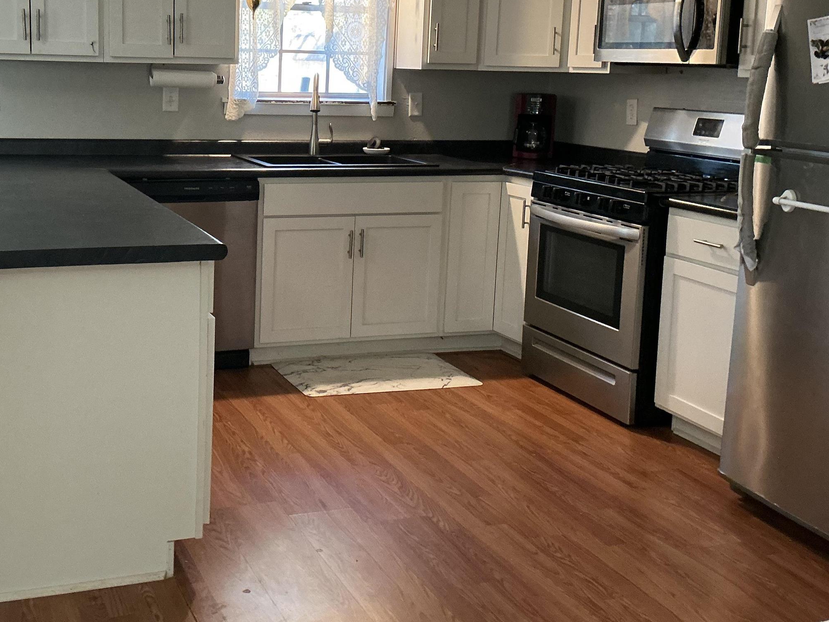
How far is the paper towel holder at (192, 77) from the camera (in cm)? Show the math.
Endpoints: (149, 76), (225, 80)
Physical size ≈ 35.2 cm
Size in the image = √((225 - 149)² + (80 - 76)²) = 76 px
Focal length ≈ 1020 px
Distance = focal length · physical size / size in the image = 1020 · 35.2 / 76 = 472.4 cm
